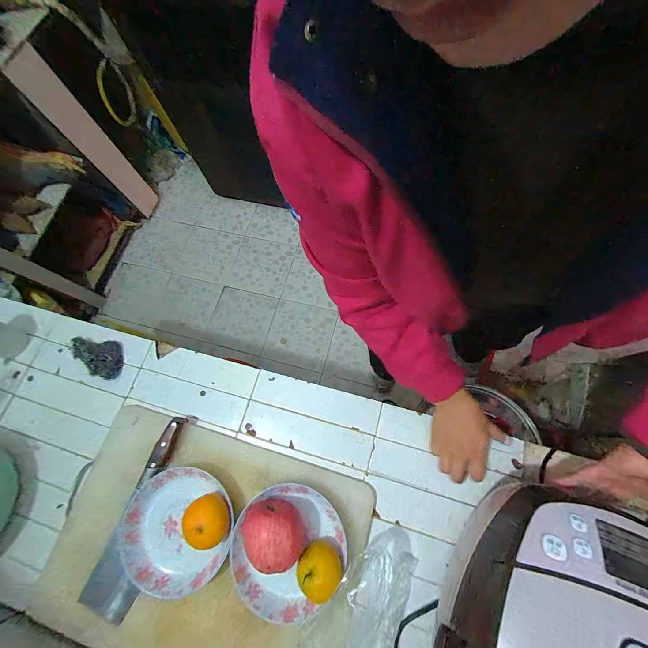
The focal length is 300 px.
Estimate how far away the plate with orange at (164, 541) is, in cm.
46.1
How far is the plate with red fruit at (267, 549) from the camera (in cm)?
43.0
